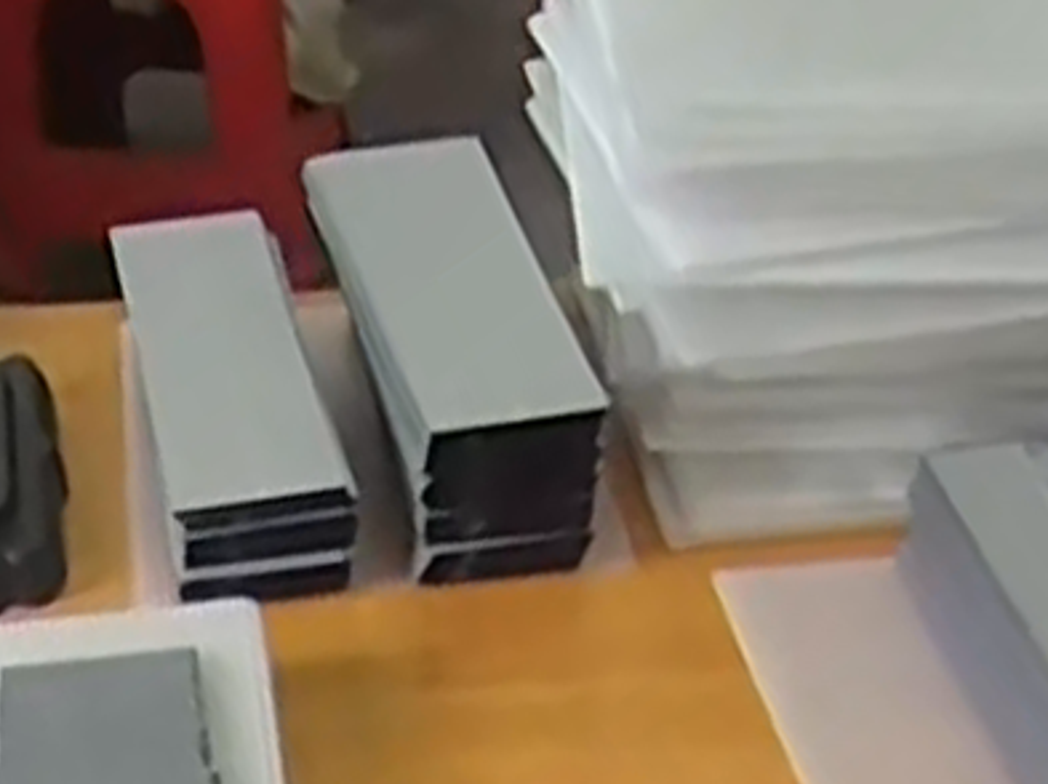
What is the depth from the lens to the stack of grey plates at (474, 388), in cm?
57.6
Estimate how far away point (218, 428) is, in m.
0.570
